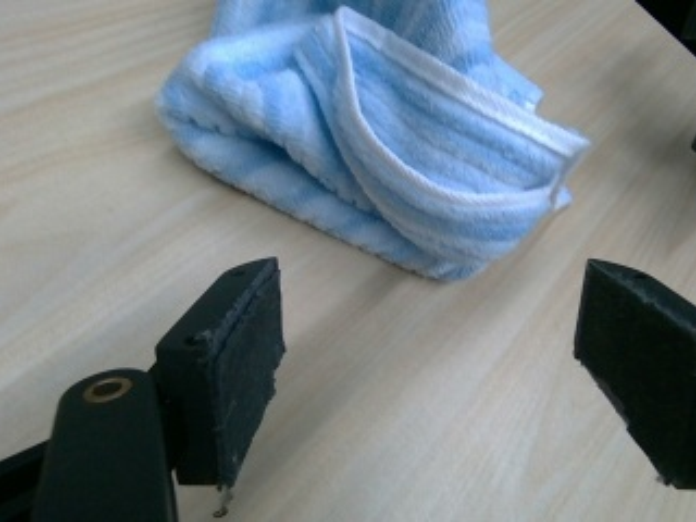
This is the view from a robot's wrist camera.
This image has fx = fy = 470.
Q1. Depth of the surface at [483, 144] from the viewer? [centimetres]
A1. 13.2

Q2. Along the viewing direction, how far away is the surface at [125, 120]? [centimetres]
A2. 18.7

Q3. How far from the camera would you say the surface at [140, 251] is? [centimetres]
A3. 16.6

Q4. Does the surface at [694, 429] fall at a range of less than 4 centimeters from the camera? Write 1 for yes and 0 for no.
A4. 0

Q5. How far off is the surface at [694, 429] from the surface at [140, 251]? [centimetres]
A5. 16.0

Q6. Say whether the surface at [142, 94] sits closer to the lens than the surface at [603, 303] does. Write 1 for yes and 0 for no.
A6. 0

